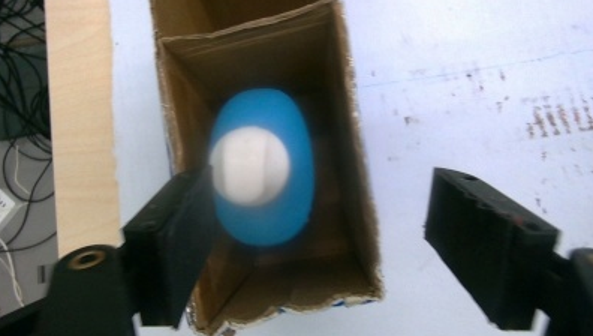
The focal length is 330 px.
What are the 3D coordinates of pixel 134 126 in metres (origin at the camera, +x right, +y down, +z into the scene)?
(-0.176, -0.045, 0.347)

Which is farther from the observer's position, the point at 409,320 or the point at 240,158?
the point at 409,320

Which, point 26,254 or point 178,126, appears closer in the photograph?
point 178,126

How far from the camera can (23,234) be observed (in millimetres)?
1018

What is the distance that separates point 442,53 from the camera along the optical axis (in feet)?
1.075

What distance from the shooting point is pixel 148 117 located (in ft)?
1.135

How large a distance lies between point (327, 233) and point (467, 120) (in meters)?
0.176

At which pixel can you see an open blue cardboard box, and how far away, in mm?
(354,135), 161 mm

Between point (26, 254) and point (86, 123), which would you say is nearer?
point (86, 123)

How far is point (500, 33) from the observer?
32.6 centimetres

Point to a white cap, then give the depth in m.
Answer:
[261, 165], 0.122 m

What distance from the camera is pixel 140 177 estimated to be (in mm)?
342

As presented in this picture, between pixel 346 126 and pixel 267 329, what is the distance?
0.231 metres

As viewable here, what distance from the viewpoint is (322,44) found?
0.694ft

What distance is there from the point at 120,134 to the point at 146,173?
0.053 meters

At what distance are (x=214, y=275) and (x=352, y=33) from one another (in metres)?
0.271

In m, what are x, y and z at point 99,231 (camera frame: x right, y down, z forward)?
(-0.214, 0.069, 0.347)

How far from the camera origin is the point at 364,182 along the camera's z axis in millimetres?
158

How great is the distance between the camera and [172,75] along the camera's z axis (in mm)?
176
